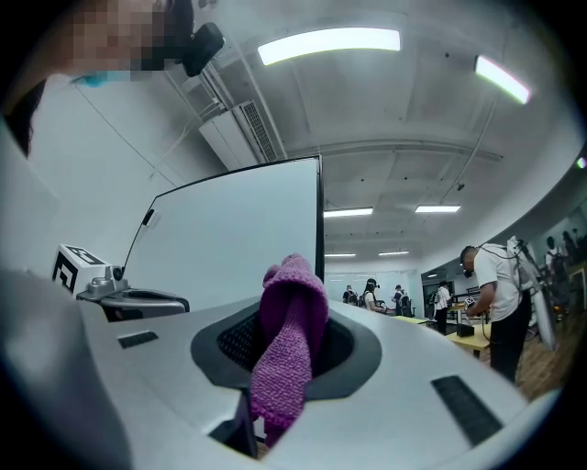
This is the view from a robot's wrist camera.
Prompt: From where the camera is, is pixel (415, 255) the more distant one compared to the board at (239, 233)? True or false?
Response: true

